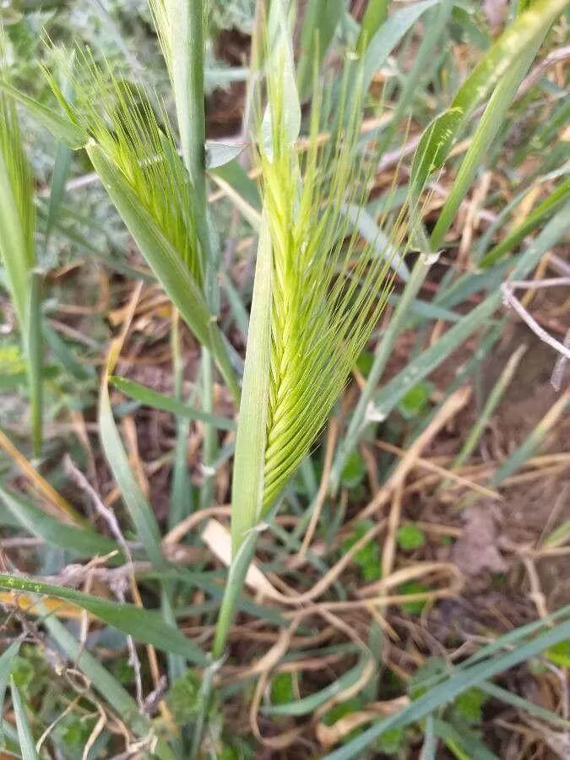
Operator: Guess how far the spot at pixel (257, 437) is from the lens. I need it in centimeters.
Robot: That's 20.1 centimeters.
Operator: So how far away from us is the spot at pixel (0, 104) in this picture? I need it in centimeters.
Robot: I'd say 23.7 centimeters.
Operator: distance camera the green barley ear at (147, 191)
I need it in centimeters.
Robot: Roughly 20.2 centimeters from the viewpoint.
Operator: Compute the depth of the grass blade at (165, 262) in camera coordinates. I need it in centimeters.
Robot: That's 21.3 centimeters.
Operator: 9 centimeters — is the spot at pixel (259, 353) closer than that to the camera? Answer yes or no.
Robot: No.
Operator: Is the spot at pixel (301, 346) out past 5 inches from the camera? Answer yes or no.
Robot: Yes.
